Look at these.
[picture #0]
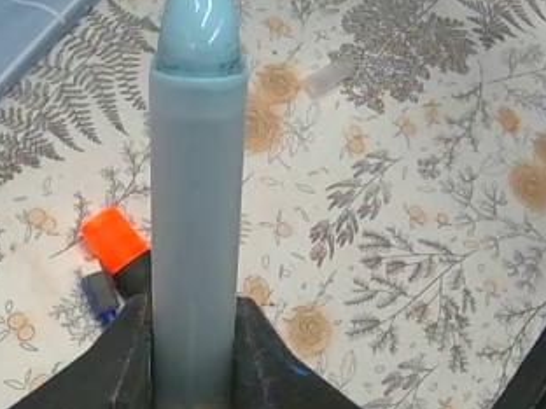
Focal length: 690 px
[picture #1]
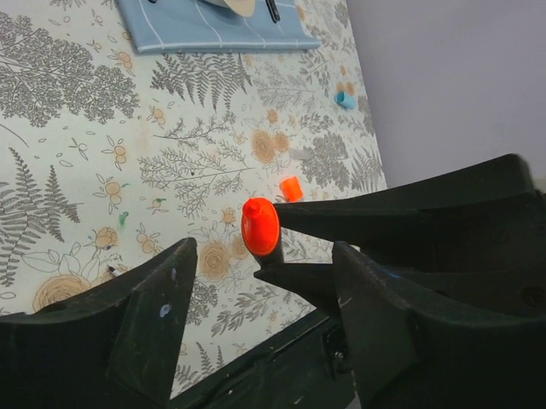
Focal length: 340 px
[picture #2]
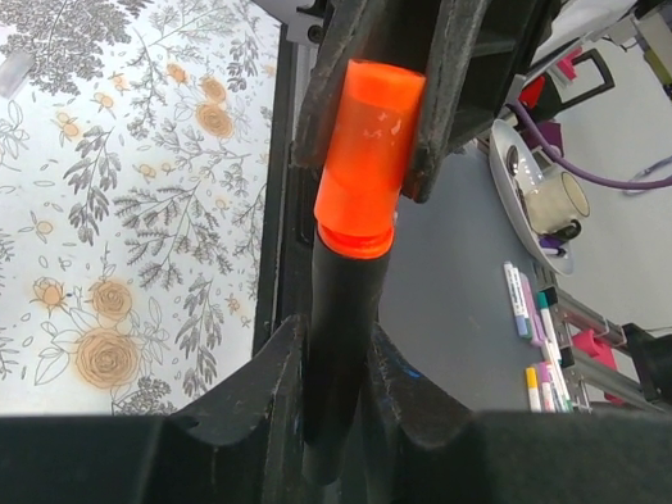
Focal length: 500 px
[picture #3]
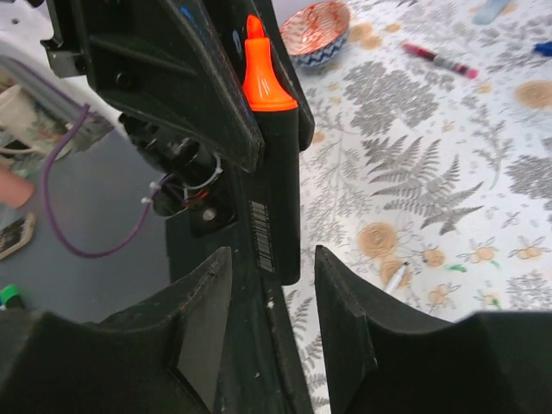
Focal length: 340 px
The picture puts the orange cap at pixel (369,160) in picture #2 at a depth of 9.0 centimetres.
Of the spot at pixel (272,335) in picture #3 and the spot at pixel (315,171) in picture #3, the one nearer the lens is the spot at pixel (272,335) in picture #3.
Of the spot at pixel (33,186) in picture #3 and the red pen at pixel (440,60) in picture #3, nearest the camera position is the red pen at pixel (440,60) in picture #3.
